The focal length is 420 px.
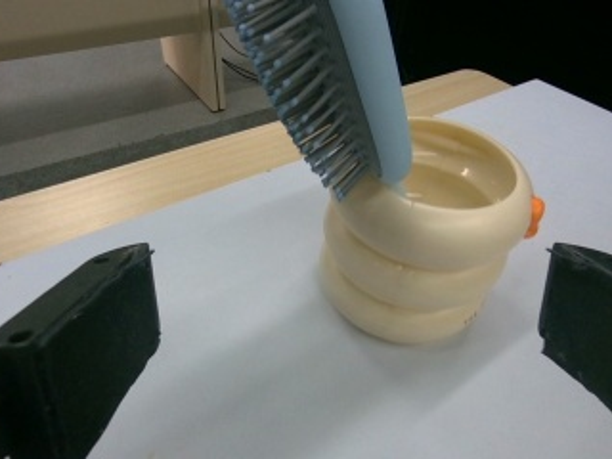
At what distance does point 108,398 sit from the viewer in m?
0.075

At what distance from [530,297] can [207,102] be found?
171.8 cm

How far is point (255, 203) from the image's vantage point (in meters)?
0.330

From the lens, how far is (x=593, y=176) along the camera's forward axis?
14.89 inches

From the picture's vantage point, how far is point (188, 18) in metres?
1.477

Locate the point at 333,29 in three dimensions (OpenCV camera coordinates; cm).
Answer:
(0.8, -5.8, 12.0)

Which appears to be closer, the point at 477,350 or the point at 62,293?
the point at 62,293

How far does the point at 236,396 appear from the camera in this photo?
22.0cm

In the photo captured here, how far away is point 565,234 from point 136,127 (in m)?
1.641

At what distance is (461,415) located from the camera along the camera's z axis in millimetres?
217

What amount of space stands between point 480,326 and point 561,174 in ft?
0.686

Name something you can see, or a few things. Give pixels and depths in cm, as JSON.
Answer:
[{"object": "cup", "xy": [427, 249], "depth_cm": 18.4}]

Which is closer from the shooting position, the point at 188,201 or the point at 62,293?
the point at 62,293

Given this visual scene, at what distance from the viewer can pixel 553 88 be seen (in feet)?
1.688

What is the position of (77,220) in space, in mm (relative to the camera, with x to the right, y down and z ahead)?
(-182, -7, 333)

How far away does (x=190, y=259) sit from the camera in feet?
0.940

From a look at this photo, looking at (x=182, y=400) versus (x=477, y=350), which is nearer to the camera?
(x=182, y=400)
